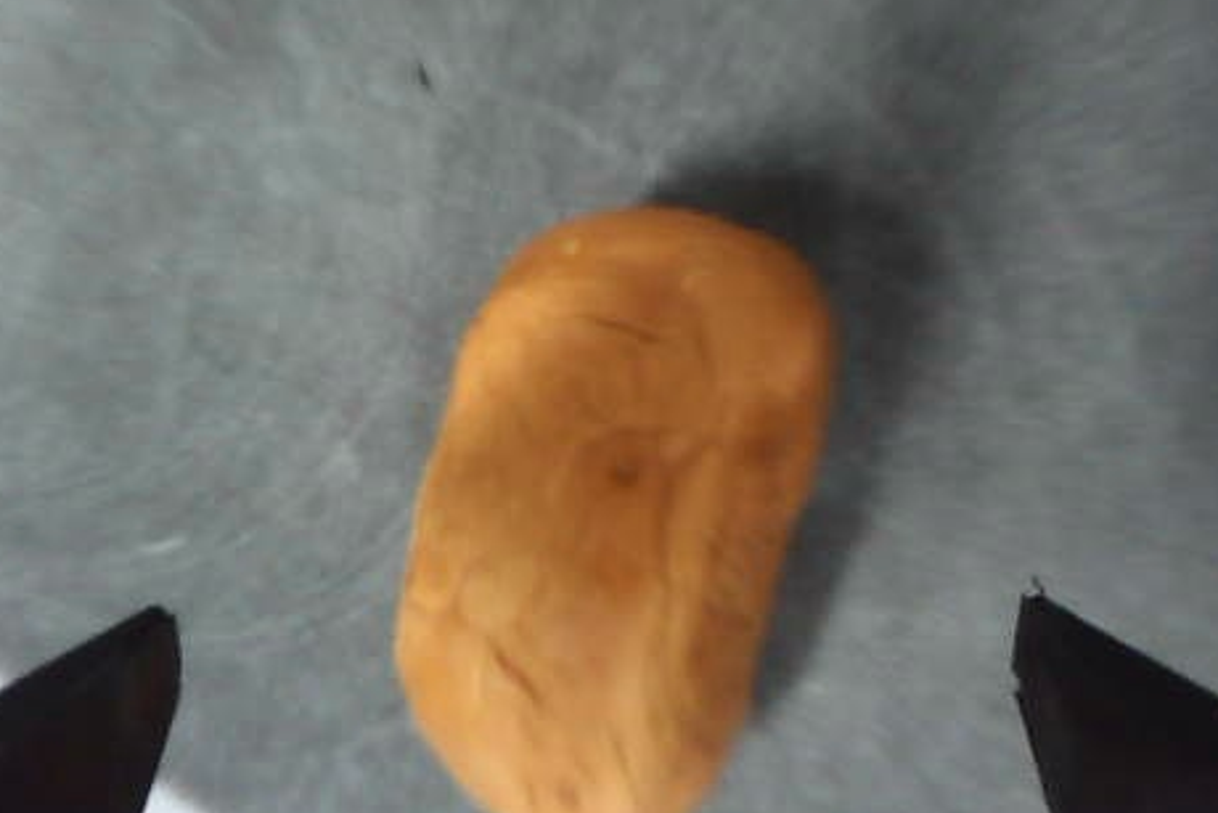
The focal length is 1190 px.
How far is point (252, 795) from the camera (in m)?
0.221
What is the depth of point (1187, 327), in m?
0.170
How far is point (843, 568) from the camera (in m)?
0.187
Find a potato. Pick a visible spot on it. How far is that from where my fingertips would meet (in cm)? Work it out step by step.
Where the fingertips would meet: pixel (605, 643), depth ≈ 12.3 cm
Potato: pixel (615, 523), depth ≈ 14.5 cm
Forward = object depth − fingertip depth = 14.5 − 12.3 = 2.2 cm
Right of the fingertips ≈ 0.1 cm
Down from the fingertips ≈ -0.9 cm
Total distance = √(forward² + right² + down²) = √(2.2² + 0.1² + (-0.9)²) = 2.4 cm
